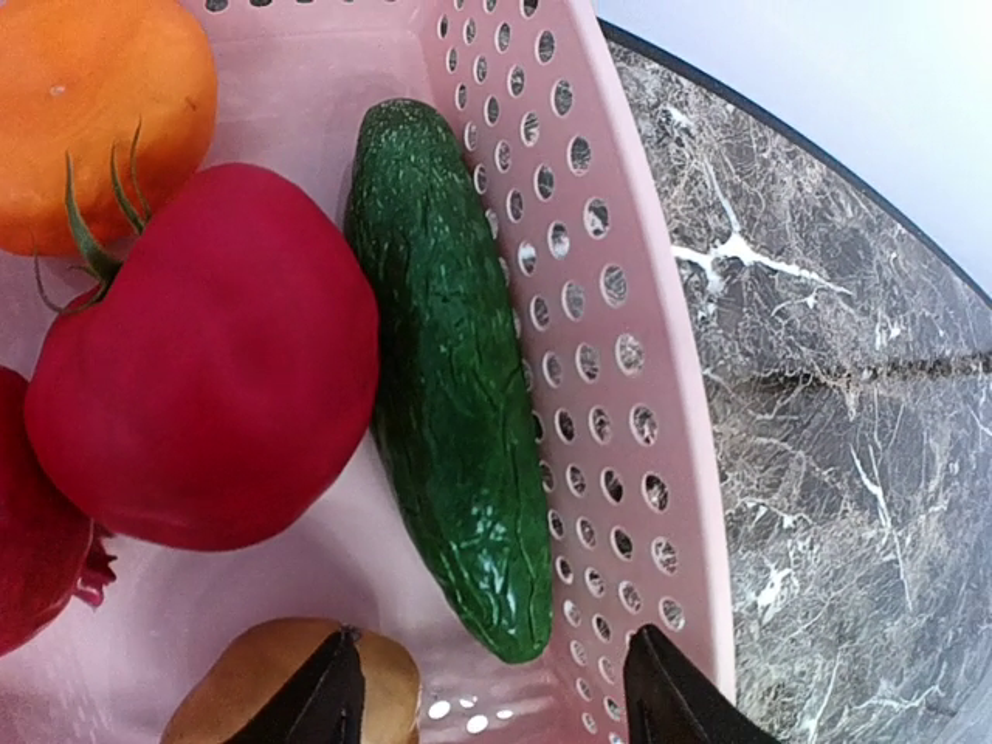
(1) I need to point straight at the red fruit @ (x=53, y=557). How much left/right, how much up/down?
Solution: left by 9 cm and up by 2 cm
(2) vertical offset, wrist-cam image, gripper line to the cucumber @ (x=453, y=425)
Solution: up by 3 cm
(3) What's the spacing between the jaw tips and the pink basket @ (x=518, y=73)?
Solution: 13 cm
(4) Distance the end effector must still advance to come level with the cucumber @ (x=453, y=425)?
Solution: 4 cm
